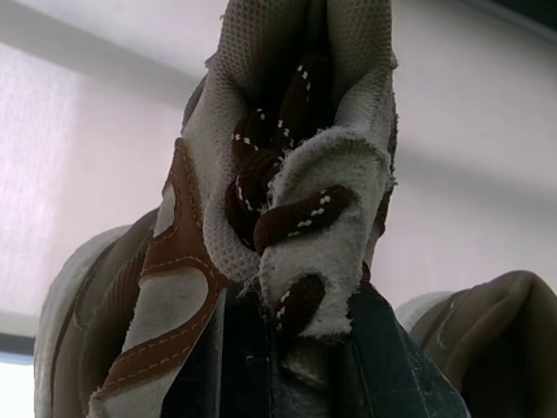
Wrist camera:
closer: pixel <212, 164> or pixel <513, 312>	Pixel <212, 164>.
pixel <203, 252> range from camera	9.3 centimeters.
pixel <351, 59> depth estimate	9.4 centimeters.
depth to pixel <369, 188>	7.9 centimeters.
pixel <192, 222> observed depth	9.8 centimeters.
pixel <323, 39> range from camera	9.7 centimeters.
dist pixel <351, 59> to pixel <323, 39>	0.7 centimeters.
